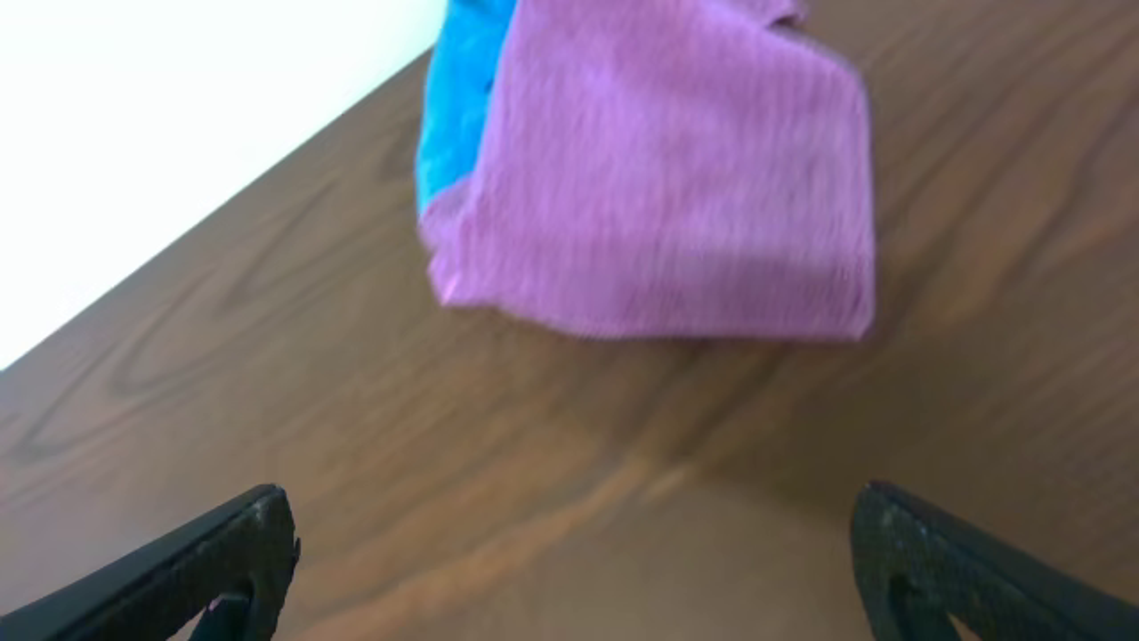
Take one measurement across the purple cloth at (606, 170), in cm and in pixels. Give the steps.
True size: about 21.3 cm
Edge pixels: (417, 170), (871, 170)
Apparent size = 871 - 417 = 454 px
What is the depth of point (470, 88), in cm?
30.8
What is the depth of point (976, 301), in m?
0.193
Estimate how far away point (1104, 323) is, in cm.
17.6
